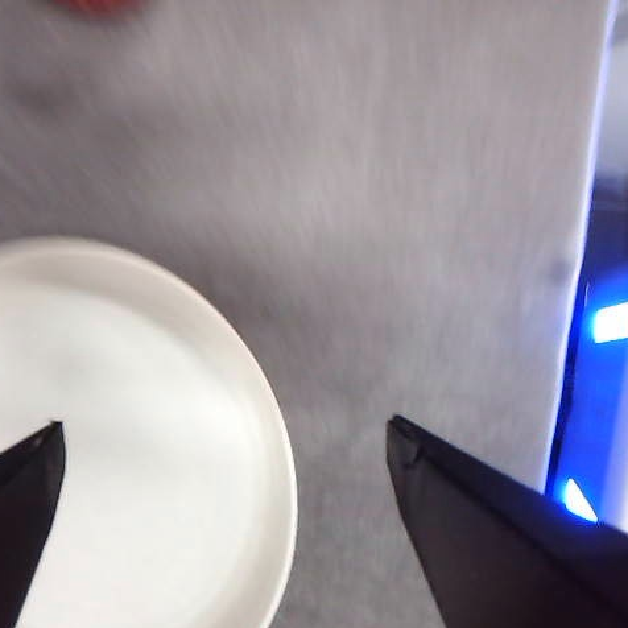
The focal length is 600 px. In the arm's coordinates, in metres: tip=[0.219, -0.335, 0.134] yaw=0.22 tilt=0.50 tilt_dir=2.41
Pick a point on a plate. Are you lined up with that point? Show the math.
Plate: pixel (41, 330)
Going straight down, the gripper lands at: (315, 395)
Error right in the picture ≈ -0.122 m
Error up in the picture ≈ 0.028 m
Picture right, in the arm's axes = (cos(yaw), sin(yaw)) = (cos(0.22), sin(0.22)) = (0.976, 0.218)
Picture up, in the arm's axes = (-sin(yaw), cos(yaw)) = (-0.218, 0.976)
Move = error right × picture right + error up × picture up = -0.122 × (0.976, 0.218) + 0.028 × (-0.218, 0.976) = (-0.125, 0.001) m
Goal = tip + move = (0.219, -0.335) + (-0.125, 0.001) = (0.094, -0.334) m
Distance to move = √((-0.125)² + 0.001²) = 0.125 m
Lined up (within 0.02 m)? 0.125 ≥ 0.02, so no
